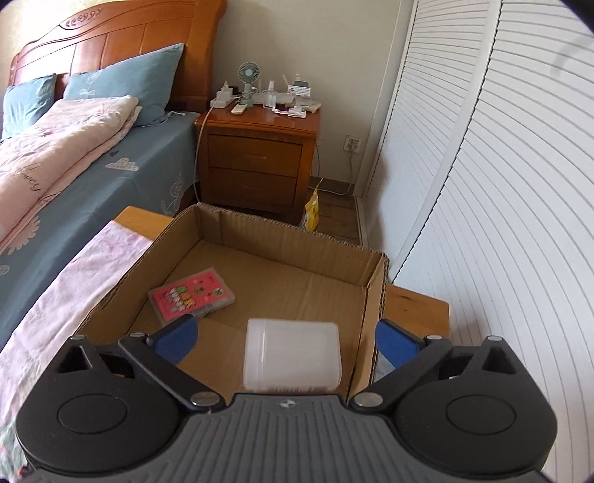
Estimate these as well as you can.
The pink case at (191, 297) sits 29.5 centimetres from the camera.
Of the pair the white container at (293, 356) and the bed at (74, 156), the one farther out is the bed.
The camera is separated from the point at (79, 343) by 7.3 centimetres.
